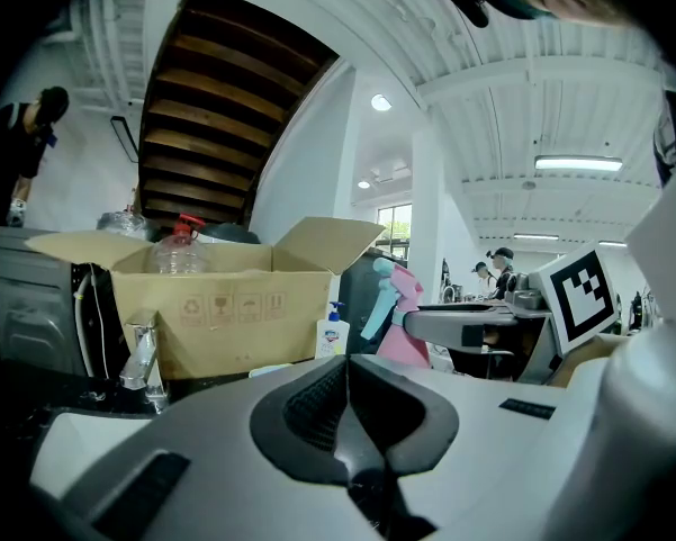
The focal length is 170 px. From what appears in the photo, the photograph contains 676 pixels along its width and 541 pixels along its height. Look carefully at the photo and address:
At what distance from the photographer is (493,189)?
2.03 meters

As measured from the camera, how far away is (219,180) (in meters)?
1.42

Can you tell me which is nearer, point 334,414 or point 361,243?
point 334,414

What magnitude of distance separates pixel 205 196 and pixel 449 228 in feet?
15.06

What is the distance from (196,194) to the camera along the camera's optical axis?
1.45 metres

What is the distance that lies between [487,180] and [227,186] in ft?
12.34

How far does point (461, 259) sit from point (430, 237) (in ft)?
11.11

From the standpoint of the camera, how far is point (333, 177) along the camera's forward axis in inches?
32.22

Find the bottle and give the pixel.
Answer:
(404, 348)

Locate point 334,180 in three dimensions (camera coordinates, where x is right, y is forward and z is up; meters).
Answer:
(-0.020, 0.811, 0.462)

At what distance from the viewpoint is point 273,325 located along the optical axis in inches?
15.35

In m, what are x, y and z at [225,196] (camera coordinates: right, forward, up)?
(-1.286, 1.660, 0.848)

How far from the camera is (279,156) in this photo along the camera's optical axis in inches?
62.81

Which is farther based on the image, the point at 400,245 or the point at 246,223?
the point at 400,245

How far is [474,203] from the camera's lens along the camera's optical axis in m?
2.87

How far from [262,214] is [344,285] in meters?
1.28

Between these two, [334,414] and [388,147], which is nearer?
[334,414]

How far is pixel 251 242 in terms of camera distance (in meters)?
1.14
